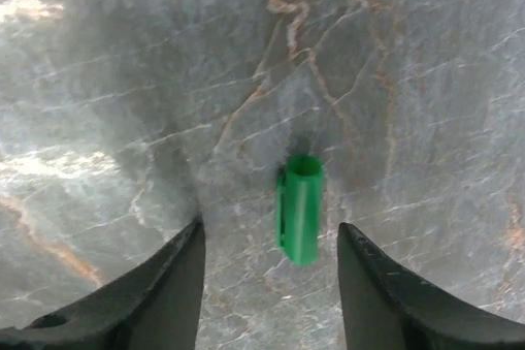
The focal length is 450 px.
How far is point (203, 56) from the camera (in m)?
0.107
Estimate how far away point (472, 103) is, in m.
0.136
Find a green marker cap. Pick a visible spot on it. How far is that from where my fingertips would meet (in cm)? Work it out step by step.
Where the fingertips would meet: pixel (270, 235), depth: about 14.9 cm
Green marker cap: pixel (297, 188), depth: about 13.4 cm
Ahead = object depth - fingertip depth = 13.4 - 14.9 = -1.5 cm
Right of the fingertips: about 0.8 cm
Down from the fingertips: about -1.6 cm
Total distance = sqrt(ahead^2 + right^2 + down^2) = sqrt((-1.5)^2 + 0.8^2 + (-1.6)^2) = 2.3 cm
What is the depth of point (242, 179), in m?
0.138
